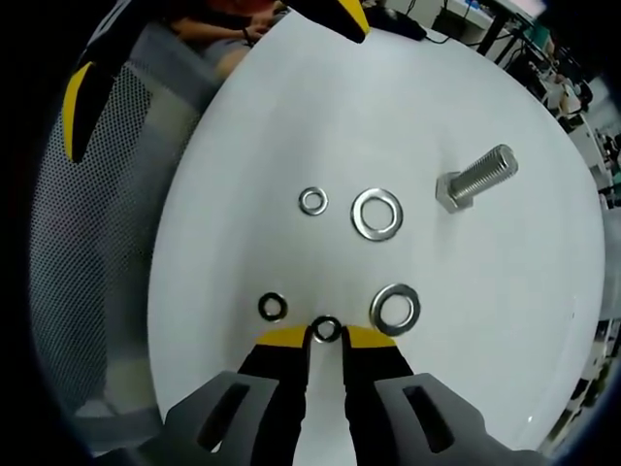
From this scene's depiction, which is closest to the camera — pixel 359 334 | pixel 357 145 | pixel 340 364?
pixel 359 334

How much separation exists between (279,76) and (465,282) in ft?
0.806

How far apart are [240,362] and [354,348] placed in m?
0.092

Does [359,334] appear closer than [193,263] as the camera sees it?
Yes

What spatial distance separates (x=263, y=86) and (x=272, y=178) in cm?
10.5

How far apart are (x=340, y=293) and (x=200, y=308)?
3.93 inches

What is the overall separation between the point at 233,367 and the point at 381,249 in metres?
0.135

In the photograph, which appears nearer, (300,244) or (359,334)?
(359,334)

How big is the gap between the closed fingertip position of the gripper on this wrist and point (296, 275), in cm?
4.2

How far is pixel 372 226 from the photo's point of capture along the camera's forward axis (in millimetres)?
131

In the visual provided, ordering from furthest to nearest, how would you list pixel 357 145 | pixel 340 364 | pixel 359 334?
pixel 357 145 > pixel 340 364 > pixel 359 334

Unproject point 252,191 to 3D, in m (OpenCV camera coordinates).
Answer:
(-0.045, -0.032, 0.136)

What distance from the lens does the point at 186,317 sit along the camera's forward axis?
0.124 m

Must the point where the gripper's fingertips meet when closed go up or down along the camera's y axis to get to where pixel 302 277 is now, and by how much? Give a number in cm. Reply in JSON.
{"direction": "up", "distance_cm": 3.7}

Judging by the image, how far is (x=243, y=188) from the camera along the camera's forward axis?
0.137 m

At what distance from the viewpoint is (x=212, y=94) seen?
0.520ft

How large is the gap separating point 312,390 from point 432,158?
19.7 centimetres

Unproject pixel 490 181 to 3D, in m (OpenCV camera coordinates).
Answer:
(0.102, -0.033, 0.087)

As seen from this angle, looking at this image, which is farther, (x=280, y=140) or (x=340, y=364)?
(x=280, y=140)

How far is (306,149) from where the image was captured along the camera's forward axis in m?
0.140

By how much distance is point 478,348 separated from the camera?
11.7 cm

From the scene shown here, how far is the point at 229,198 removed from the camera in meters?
0.136

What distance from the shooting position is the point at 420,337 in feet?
0.395

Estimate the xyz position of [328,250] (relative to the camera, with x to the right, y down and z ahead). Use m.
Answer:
(0.007, 0.008, 0.130)

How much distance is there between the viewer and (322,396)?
4.53 inches

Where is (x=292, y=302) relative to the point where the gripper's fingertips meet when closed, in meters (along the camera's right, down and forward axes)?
(-0.020, -0.021, 0.000)

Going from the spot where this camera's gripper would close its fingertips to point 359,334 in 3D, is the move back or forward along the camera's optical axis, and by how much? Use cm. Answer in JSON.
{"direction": "back", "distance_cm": 3.6}
